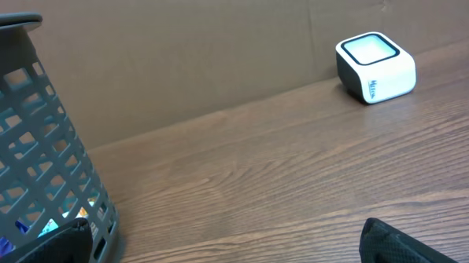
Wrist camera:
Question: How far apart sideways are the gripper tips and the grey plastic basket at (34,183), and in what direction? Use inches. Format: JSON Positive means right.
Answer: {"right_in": -6.0}

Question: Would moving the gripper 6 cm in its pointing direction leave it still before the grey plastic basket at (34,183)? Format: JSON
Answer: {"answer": true}

